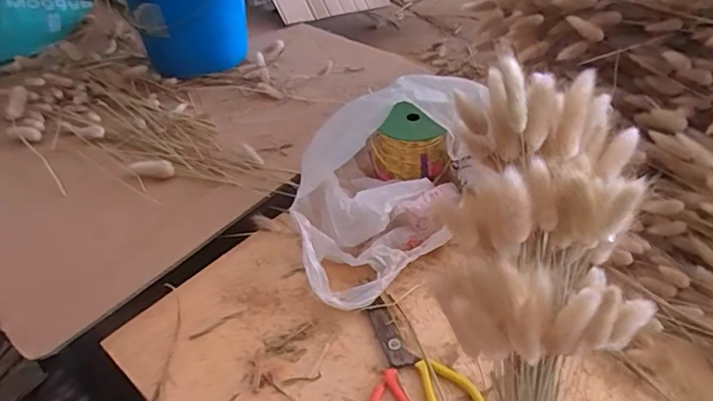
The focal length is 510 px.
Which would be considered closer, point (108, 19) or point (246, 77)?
point (246, 77)

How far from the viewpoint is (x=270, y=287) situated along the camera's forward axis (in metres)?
0.556

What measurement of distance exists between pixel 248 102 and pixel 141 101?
15.7 cm

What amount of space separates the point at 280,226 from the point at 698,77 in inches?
20.49

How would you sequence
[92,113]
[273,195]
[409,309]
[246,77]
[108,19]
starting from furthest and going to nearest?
[108,19] > [246,77] > [92,113] > [273,195] > [409,309]

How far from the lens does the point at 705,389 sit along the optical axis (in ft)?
1.527

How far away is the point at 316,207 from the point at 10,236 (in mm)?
360

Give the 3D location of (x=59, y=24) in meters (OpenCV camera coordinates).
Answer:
(-0.518, -0.307, 0.894)

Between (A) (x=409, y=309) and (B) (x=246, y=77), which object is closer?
(A) (x=409, y=309)

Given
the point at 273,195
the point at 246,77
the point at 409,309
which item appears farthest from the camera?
the point at 246,77

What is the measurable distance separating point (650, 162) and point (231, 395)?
509 mm

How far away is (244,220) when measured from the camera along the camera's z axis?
614mm

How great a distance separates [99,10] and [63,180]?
0.505 meters

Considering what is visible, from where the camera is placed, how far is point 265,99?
0.795 m

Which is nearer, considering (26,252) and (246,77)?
(26,252)

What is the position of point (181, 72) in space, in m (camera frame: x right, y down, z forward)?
(-0.286, -0.209, 0.835)

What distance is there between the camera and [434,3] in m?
1.272

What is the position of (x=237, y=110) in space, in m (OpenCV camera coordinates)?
(-0.183, -0.138, 0.785)

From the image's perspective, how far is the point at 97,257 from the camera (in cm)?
57.6

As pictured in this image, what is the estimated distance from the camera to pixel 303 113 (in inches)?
29.65

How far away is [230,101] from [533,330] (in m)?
0.647

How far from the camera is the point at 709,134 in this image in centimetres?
56.1

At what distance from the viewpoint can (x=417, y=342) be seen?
0.499 m
